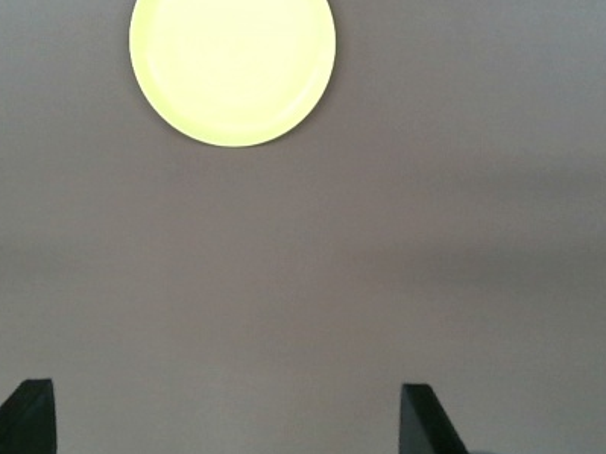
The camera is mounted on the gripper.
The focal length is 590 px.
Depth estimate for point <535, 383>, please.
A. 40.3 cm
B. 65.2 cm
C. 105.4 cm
B

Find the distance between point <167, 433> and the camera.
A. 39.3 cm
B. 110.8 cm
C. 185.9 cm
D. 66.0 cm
D

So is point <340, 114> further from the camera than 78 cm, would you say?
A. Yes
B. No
B

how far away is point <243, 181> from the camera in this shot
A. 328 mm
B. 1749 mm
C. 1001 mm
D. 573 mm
D

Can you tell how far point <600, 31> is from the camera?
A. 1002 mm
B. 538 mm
B

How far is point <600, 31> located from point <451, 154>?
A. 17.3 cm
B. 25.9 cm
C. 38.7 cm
A

